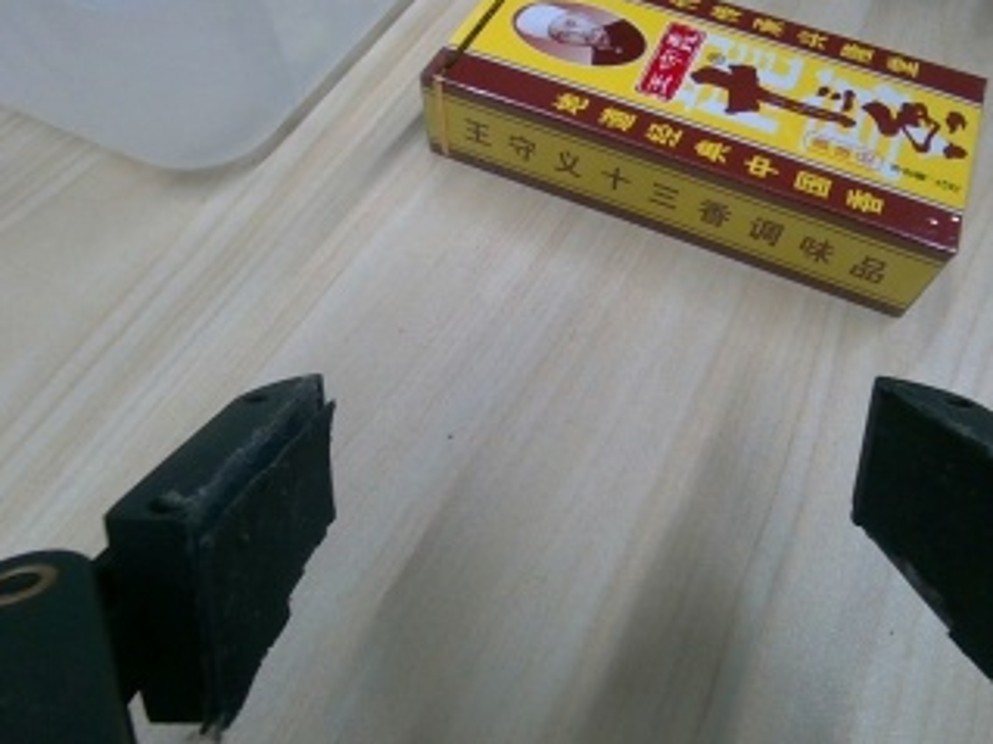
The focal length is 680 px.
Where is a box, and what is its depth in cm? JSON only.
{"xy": [708, 129], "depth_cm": 14.5}
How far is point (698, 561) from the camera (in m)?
0.126
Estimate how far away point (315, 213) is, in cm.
16.3
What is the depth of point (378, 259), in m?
0.157
